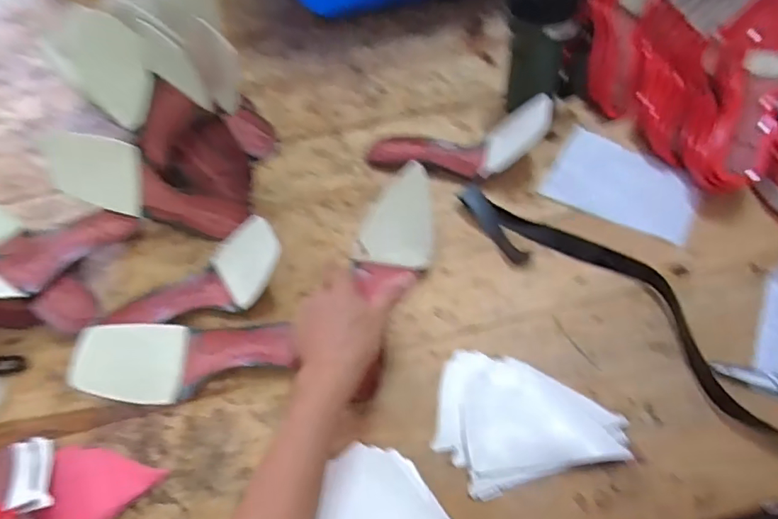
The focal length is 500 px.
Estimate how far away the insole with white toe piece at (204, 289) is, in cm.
56.9
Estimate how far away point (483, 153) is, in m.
0.628
